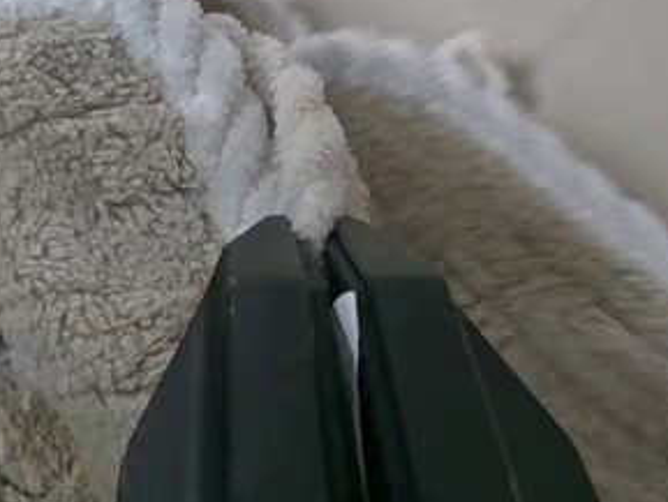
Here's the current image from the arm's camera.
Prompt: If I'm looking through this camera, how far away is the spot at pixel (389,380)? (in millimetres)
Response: around 70 mm

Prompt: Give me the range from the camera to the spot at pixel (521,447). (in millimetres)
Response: around 69 mm

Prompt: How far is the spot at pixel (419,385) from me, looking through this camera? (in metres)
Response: around 0.070 m

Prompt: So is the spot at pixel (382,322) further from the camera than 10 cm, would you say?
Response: nope

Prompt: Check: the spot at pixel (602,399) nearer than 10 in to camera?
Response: yep

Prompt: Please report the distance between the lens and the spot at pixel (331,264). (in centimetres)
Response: around 8.6 cm

